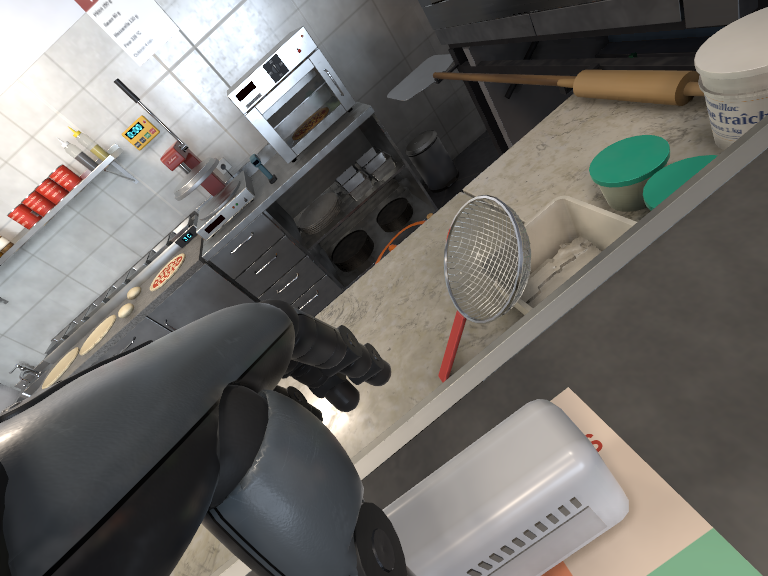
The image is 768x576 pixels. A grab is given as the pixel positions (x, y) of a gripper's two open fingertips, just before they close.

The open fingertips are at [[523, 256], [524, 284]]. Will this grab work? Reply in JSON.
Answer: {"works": false, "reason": "finger_hits_object"}

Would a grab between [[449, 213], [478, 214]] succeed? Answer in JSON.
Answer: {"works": false, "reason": "finger_hits_object"}

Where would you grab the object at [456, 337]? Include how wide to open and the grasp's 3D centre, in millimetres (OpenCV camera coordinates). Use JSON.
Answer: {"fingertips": [[447, 304], [474, 308]], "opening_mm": 50, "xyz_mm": [117, 28, 584]}

